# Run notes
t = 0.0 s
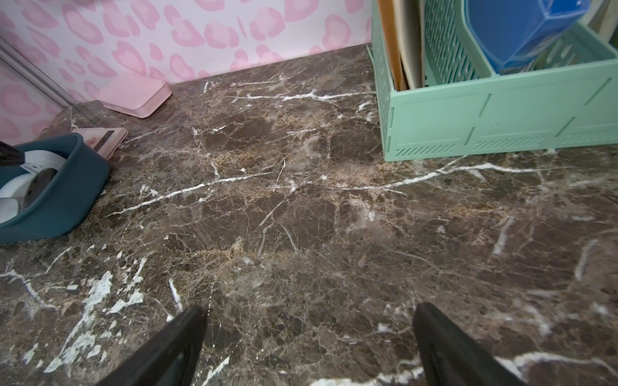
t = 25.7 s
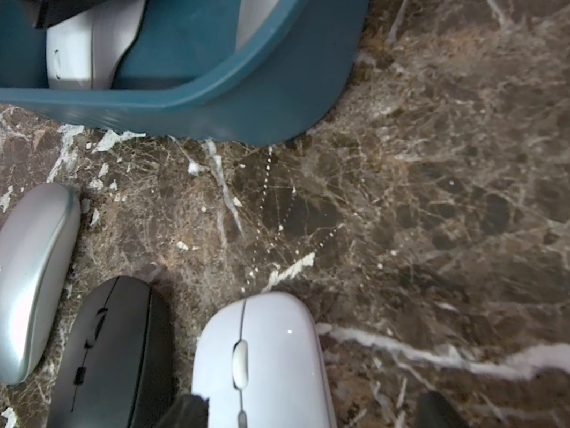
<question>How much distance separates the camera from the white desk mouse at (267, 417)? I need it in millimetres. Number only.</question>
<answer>124</answer>
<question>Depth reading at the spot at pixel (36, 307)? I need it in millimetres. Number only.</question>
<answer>210</answer>
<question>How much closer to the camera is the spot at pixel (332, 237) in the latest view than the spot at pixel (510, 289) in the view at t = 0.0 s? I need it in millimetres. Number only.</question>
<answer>31</answer>
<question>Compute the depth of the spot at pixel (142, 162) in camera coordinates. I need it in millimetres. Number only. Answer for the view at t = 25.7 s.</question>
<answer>218</answer>
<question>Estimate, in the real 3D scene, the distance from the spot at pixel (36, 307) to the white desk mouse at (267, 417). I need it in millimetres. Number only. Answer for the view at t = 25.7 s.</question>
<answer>159</answer>
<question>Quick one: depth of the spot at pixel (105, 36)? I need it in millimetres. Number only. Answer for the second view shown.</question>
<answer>230</answer>
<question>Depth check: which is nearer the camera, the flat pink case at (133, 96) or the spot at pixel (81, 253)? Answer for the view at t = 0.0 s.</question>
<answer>spot at pixel (81, 253)</answer>
